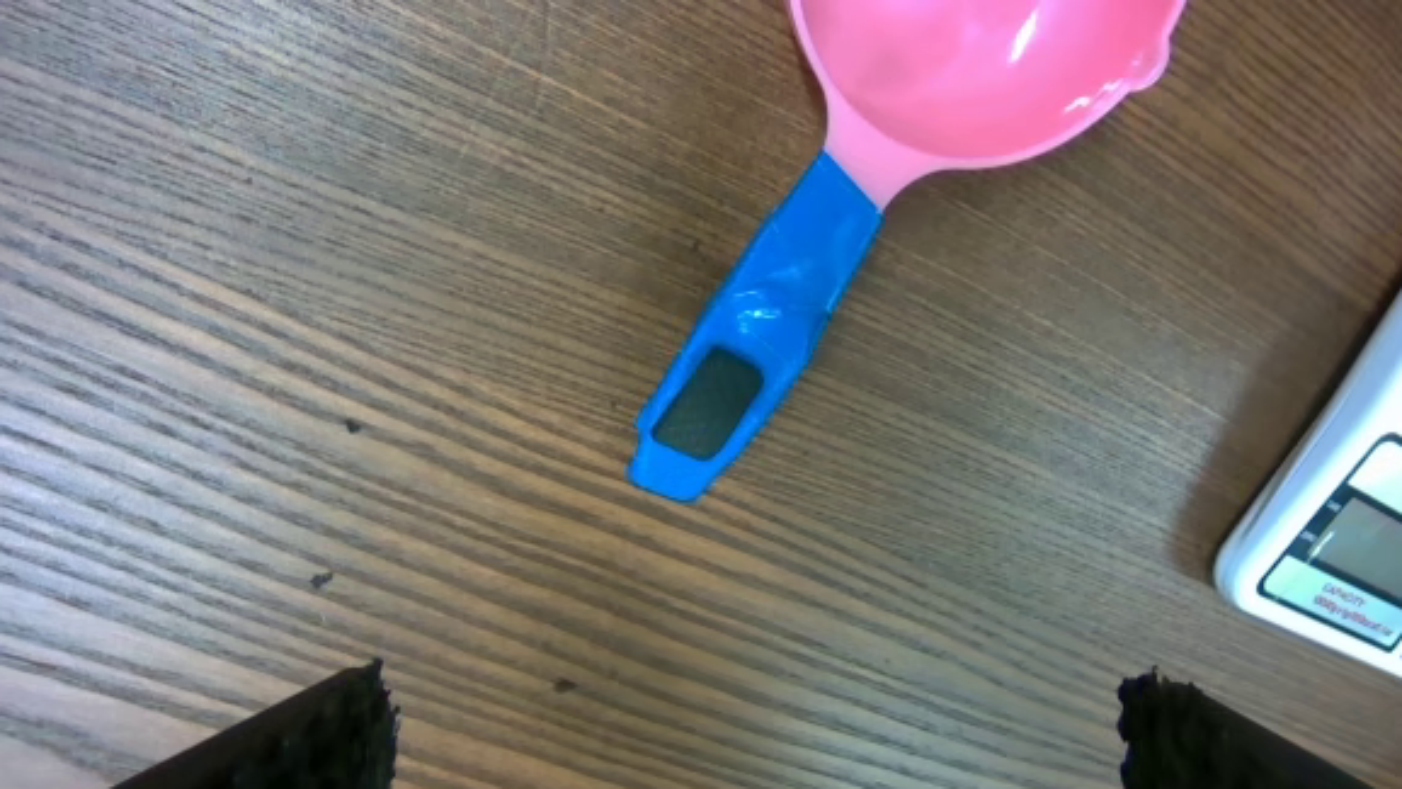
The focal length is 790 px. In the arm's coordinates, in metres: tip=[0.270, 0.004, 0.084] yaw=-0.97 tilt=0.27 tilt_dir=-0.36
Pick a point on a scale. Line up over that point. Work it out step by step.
Scale: pixel (1386, 554)
Where the gripper would land: (683, 473)
Gap right in the image: about 0.203 m
Gap up in the image: about -0.037 m
Image right, in the arm's axes = (cos(yaw), sin(yaw)) = (cos(-0.97), sin(-0.97)) = (0.565, -0.825)
Image up, in the arm's axes = (-sin(yaw), cos(yaw)) = (0.825, 0.565)
Move = gap right * image right + gap up * image up = 0.203 * (0.565, -0.825) + (-0.037) * (0.825, 0.565) = (0.084, -0.188) m
Target = tip + move = (0.270, 0.004) + (0.084, -0.188) = (0.354, -0.184) m
Distance to move = sqrt(0.084^2 + (-0.188)^2) = 0.206 m
Lined up already (within 0.02 m)? 0.206 >= 0.02, so no
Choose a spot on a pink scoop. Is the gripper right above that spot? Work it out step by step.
Pink scoop: pixel (964, 81)
Where the gripper would land: (683, 473)
Gap right in the image: about 0.061 m
Gap up in the image: about 0.083 m
Image right, in the arm's axes = (cos(yaw), sin(yaw)) = (cos(-0.97), sin(-0.97)) = (0.565, -0.825)
Image up, in the arm's axes = (-sin(yaw), cos(yaw)) = (0.825, 0.565)
Move = gap right * image right + gap up * image up = 0.061 * (0.565, -0.825) + 0.083 * (0.825, 0.565) = (0.103, -0.003) m
Target = tip + move = (0.270, 0.004) + (0.103, -0.003) = (0.373, 0.001) m
Distance to move = sqrt(0.103^2 + (-0.003)^2) = 0.103 m
Lined up (within 0.02 m)? 0.103 >= 0.02, so no
